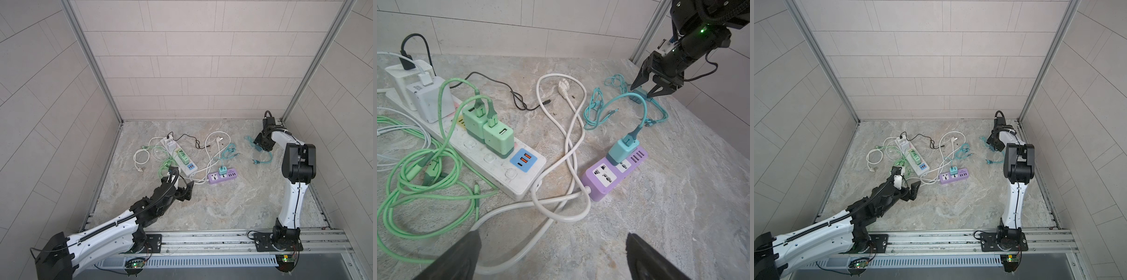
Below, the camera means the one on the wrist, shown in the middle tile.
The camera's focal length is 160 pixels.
[request] In this picture, how far from the camera is the long white power strip at pixel (486, 155)?
[reply] 23.6 cm
[request] How far into the scene is point (432, 165), counting from the camera?
[reply] 21.7 cm
[request] Could you estimate how far point (576, 206) is from the camera?
[reply] 26.0 cm
